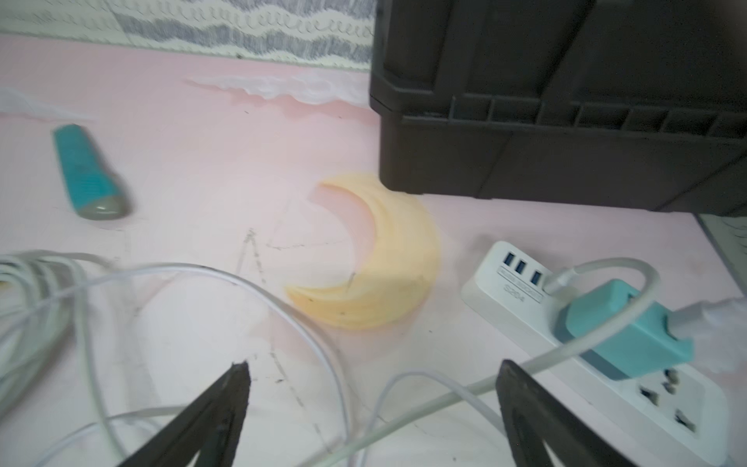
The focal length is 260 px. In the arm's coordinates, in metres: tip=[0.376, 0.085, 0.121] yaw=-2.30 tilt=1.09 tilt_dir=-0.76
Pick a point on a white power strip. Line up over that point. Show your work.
White power strip: pixel (678, 423)
Spot straight below the gripper: (363, 401)
Error right in the picture: about 0.187 m
Error up in the picture: about -0.010 m
Picture right, in the arm's axes = (cos(yaw), sin(yaw)) = (cos(-2.30), sin(-2.30)) = (-0.666, -0.746)
Picture up, in the arm's axes = (-sin(yaw), cos(yaw)) = (0.746, -0.666)
Move = error right * picture right + error up * picture up = 0.187 * (-0.666, -0.746) + (-0.010) * (0.746, -0.666) = (-0.132, -0.133) m
Target = tip + move = (0.376, 0.085) + (-0.132, -0.133) = (0.244, -0.048) m
Length of the move = sqrt((-0.132)^2 + (-0.133)^2) = 0.187 m
Lined up to begin with (within 0.02 m)? 0.187 >= 0.02, so no
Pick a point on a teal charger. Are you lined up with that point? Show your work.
Teal charger: pixel (642, 351)
Spot straight below the gripper: (363, 401)
Error right in the picture: about 0.144 m
Error up in the picture: about 0.017 m
Picture right, in the arm's axes = (cos(yaw), sin(yaw)) = (cos(-2.30), sin(-2.30)) = (-0.666, -0.746)
Picture up, in the arm's axes = (-sin(yaw), cos(yaw)) = (0.746, -0.666)
Move = error right * picture right + error up * picture up = 0.144 * (-0.666, -0.746) + 0.017 * (0.746, -0.666) = (-0.083, -0.119) m
Target = tip + move = (0.376, 0.085) + (-0.083, -0.119) = (0.293, -0.034) m
Length of the move = sqrt((-0.083)^2 + (-0.119)^2) = 0.145 m
Lined up (within 0.02 m)? 0.145 >= 0.02, so no
